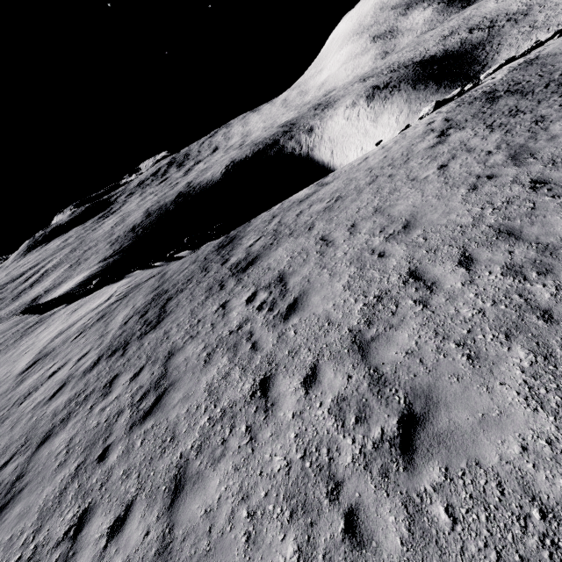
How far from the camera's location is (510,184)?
7391 mm

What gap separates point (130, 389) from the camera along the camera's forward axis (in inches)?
313

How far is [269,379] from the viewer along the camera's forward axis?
5.88 meters

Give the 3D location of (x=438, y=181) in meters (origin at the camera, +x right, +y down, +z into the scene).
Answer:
(5.26, -3.33, 9.38)

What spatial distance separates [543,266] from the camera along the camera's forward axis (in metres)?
5.03

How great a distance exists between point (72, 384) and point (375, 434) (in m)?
10.6

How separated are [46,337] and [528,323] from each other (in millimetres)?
21174

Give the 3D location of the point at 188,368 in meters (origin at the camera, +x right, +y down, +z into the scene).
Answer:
(-2.47, 2.33, 7.49)

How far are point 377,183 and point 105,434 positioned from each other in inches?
486

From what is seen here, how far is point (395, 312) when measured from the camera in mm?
5766

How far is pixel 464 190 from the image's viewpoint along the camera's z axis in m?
8.19

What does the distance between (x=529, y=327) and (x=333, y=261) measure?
4861 mm

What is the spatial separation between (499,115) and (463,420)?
43.5 ft

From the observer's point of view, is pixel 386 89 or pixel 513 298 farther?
pixel 386 89

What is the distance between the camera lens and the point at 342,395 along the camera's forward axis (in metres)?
4.84

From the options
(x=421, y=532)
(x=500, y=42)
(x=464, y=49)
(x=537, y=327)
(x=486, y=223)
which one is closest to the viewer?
(x=421, y=532)

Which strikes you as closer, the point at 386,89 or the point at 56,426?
the point at 56,426

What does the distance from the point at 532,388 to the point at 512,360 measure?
1.51 feet

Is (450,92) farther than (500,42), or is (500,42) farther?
(500,42)

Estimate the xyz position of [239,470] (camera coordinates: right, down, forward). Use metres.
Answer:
(-0.69, 3.11, 4.62)

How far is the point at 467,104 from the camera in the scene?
1456 centimetres

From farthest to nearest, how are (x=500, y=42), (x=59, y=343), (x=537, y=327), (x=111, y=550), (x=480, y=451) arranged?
(x=500, y=42), (x=59, y=343), (x=111, y=550), (x=537, y=327), (x=480, y=451)

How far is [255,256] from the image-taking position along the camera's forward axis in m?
11.5
